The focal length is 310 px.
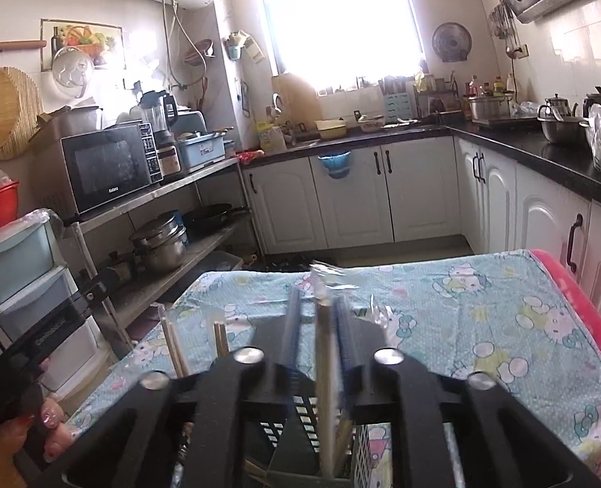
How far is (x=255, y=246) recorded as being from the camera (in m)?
1.95

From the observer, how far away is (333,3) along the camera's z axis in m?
1.81

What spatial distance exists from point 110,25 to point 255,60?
1.18 metres

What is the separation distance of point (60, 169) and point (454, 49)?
2.32 meters

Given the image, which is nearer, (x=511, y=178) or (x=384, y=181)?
(x=511, y=178)

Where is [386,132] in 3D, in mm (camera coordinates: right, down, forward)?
(497, -643, 1640)

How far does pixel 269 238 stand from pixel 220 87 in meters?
1.11

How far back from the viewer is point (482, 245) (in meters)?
1.25

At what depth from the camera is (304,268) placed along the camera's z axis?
1.88 metres

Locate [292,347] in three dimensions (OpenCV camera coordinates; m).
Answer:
(-0.003, 0.031, 0.088)

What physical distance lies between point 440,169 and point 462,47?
1.01 metres

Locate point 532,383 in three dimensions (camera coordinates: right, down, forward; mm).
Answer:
(269, 174, 256)

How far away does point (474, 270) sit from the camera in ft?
1.67

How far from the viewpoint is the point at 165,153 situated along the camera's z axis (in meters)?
1.24

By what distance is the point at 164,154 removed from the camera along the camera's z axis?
1.24m

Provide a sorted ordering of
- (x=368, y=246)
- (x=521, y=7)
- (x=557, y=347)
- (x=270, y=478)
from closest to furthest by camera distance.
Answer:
(x=270, y=478) → (x=557, y=347) → (x=521, y=7) → (x=368, y=246)

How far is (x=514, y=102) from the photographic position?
4.076ft

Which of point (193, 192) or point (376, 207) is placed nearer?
point (376, 207)

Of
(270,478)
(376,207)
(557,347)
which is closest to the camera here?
(270,478)

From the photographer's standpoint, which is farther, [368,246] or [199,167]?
[368,246]

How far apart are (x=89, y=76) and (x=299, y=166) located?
4.158 feet

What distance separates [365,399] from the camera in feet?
0.22

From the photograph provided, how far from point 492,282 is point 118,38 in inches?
79.00
